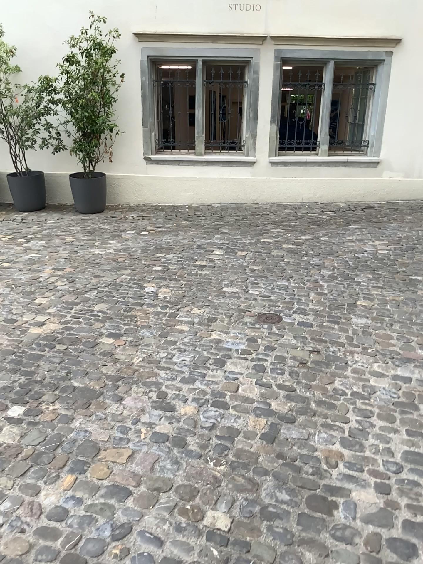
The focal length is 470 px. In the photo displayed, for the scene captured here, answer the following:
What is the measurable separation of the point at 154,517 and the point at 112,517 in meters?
0.16

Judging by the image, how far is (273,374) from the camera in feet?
9.03

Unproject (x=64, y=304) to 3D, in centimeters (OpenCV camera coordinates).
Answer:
(-118, 23, 377)

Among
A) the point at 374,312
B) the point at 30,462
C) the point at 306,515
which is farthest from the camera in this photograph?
the point at 374,312

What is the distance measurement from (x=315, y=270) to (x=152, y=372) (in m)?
2.15

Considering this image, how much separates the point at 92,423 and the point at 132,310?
1355mm

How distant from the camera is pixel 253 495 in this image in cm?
191

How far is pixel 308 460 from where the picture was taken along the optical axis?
6.89 ft

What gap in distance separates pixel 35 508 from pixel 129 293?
2252 mm

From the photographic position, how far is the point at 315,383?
2664 millimetres

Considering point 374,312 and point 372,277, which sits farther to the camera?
point 372,277

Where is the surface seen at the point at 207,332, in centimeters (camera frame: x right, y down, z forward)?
(-2, 40, 327)

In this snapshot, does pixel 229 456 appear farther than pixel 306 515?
Yes

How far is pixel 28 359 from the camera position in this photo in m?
2.97

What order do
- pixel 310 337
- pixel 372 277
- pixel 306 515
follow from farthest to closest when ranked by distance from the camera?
pixel 372 277 > pixel 310 337 > pixel 306 515

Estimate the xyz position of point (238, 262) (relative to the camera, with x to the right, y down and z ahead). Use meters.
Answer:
(0.27, -0.14, 4.66)

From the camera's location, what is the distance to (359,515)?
183 centimetres

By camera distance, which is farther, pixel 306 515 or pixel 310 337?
pixel 310 337

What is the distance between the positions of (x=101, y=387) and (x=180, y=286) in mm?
1560

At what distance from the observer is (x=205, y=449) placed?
216cm

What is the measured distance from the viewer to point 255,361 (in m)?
2.90

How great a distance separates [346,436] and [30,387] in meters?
1.73

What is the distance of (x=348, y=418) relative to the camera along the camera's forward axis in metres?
2.37
